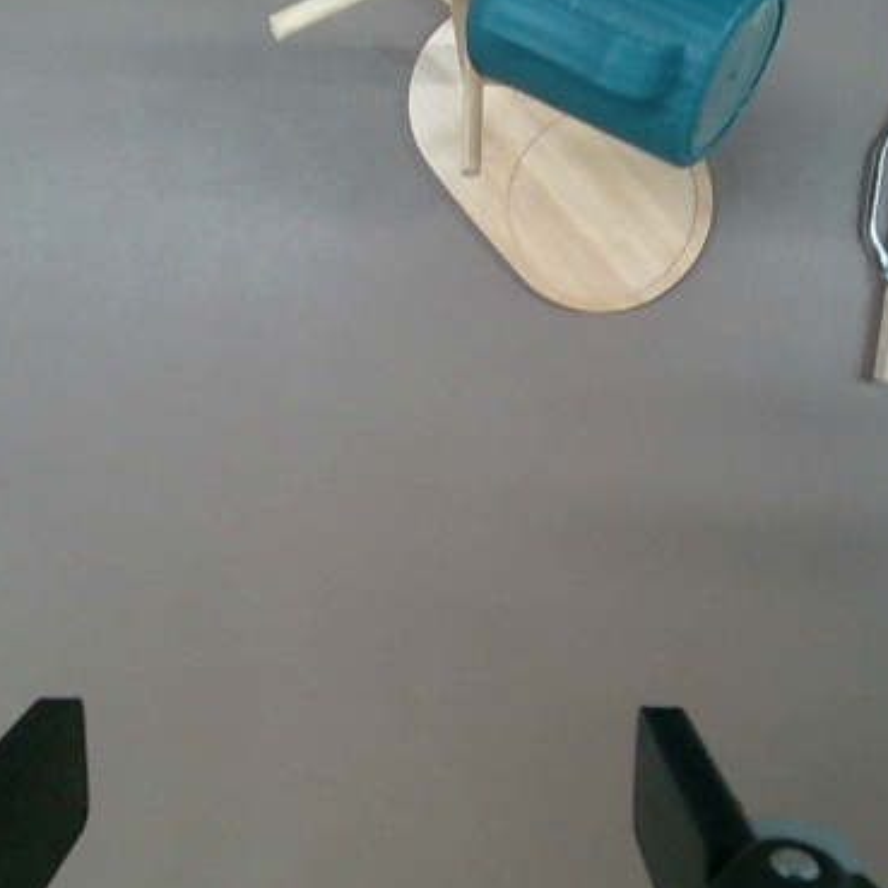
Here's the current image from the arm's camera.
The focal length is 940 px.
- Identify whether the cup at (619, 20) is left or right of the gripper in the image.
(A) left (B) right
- (B)
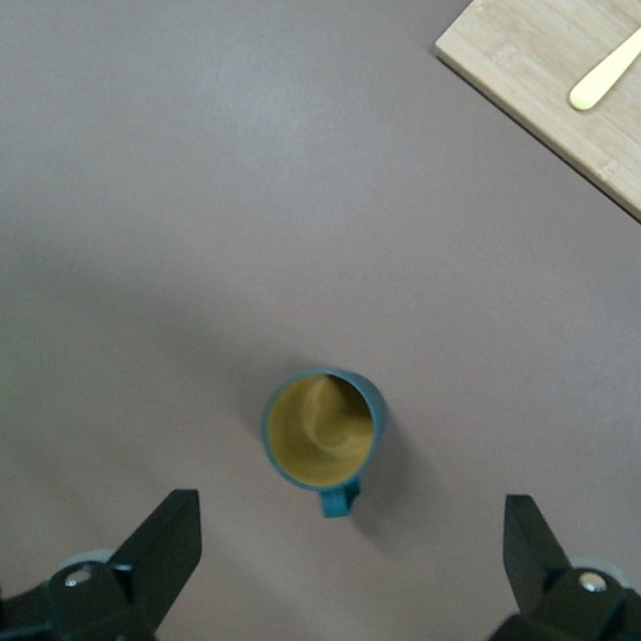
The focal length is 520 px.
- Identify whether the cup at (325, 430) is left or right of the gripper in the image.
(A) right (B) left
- (B)
